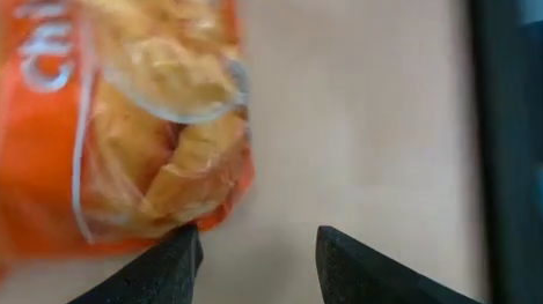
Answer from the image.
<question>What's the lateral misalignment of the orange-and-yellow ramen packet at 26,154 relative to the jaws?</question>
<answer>5.7 cm to the left</answer>
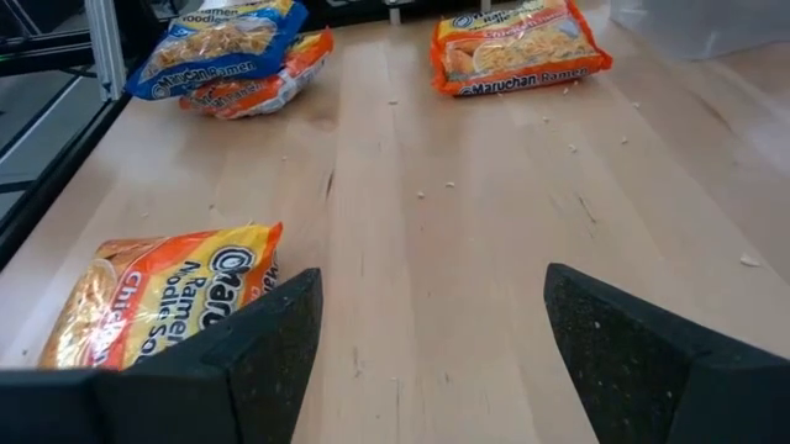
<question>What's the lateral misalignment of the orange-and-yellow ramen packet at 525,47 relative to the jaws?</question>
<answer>9.7 cm to the right</answer>
